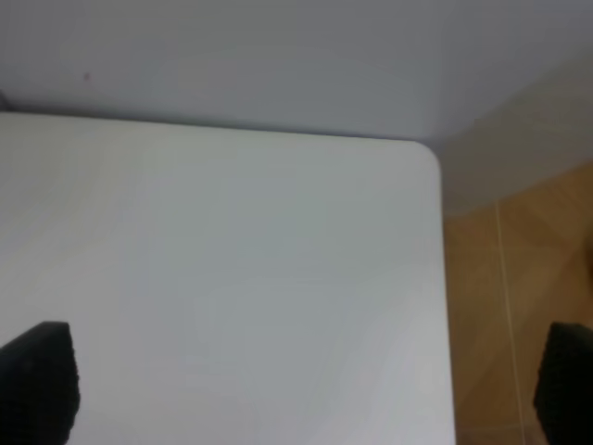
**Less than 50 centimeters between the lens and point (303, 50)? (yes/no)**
yes

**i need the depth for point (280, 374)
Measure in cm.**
It's about 46.2 centimeters away.

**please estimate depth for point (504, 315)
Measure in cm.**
134.3 centimeters from the camera.

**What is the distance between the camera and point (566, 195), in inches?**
Close to 57.2 inches.

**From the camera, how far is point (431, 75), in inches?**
I'd say 15.8 inches.

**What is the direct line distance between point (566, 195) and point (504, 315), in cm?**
Roughly 37.1 centimeters.

